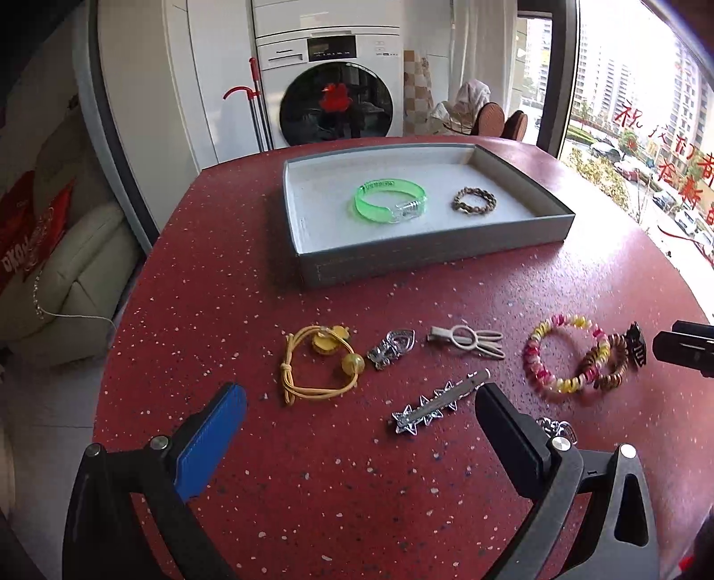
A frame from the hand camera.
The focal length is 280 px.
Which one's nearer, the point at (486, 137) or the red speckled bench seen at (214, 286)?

the red speckled bench seen at (214, 286)

